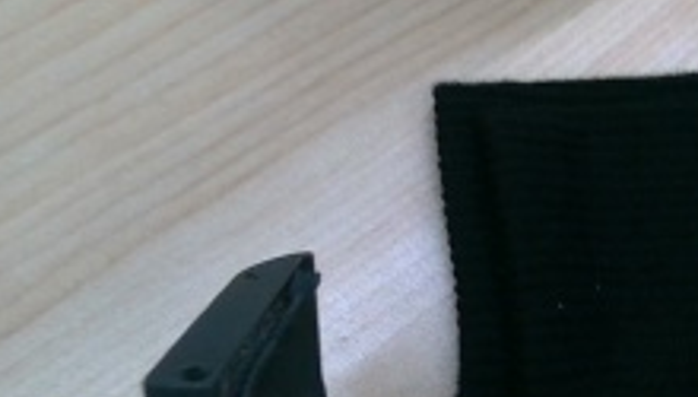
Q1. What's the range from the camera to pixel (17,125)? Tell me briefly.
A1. It's 172 mm away.

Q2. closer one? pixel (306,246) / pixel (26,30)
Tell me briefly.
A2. Should be pixel (306,246).

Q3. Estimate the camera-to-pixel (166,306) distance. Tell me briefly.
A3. The depth is 154 mm.

